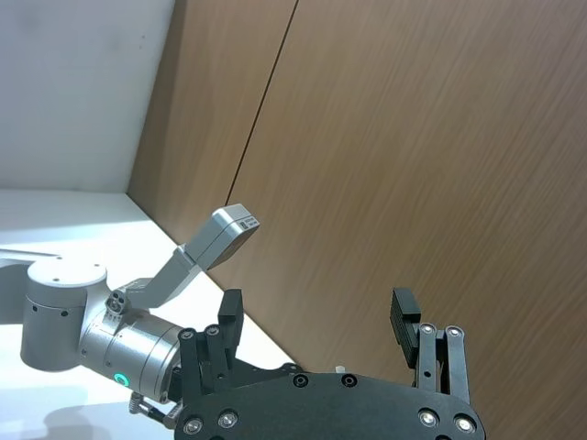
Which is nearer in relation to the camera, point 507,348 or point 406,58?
point 507,348

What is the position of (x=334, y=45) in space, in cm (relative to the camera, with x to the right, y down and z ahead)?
(6.0, -27.0, 55.4)

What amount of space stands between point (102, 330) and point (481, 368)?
41.9 centimetres

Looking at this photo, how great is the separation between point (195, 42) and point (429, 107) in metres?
0.542

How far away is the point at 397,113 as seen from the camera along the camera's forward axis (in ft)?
1.618

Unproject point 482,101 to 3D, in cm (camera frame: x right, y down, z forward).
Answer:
(22.4, -14.2, 42.6)

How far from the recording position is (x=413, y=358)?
0.482 ft

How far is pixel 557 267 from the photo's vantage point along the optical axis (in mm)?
386

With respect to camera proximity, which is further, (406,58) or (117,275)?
(117,275)

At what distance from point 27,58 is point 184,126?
30.9 cm

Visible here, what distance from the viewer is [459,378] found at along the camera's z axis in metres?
0.129

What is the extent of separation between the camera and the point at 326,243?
1.878 ft

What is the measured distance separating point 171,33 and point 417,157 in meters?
0.663

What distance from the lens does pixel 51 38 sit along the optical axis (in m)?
0.695

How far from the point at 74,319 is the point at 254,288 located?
0.406 m

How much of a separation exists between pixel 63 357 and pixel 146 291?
0.099 metres

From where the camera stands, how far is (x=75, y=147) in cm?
82.5

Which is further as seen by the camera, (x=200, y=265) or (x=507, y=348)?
(x=507, y=348)

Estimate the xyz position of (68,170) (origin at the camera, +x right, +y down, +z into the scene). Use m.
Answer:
(-0.533, -0.118, 0.840)

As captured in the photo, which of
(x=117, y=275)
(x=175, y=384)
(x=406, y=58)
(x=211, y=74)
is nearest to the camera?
(x=175, y=384)

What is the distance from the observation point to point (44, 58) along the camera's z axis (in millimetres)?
704

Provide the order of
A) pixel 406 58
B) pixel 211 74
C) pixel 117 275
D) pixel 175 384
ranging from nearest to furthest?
pixel 175 384, pixel 406 58, pixel 117 275, pixel 211 74

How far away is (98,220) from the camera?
2.592ft
